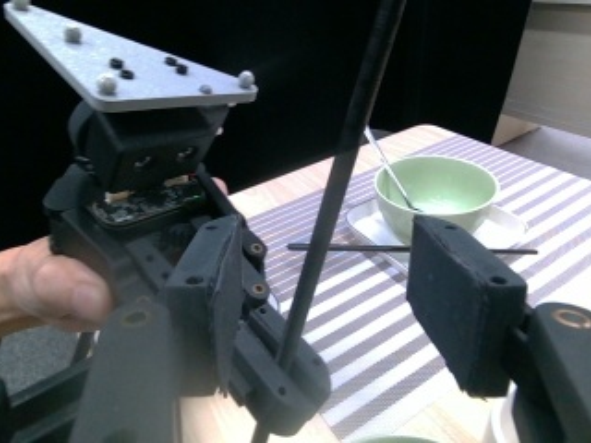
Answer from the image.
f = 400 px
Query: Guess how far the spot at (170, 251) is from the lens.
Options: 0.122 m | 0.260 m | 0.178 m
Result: 0.178 m
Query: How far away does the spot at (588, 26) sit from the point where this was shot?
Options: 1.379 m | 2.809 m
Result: 1.379 m
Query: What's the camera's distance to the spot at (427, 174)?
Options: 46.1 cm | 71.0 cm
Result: 46.1 cm
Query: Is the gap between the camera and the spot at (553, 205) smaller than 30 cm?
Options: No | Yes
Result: No
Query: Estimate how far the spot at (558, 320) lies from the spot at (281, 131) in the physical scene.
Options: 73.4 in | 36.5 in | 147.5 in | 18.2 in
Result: 36.5 in
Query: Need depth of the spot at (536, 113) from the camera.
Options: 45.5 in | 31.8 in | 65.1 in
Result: 65.1 in
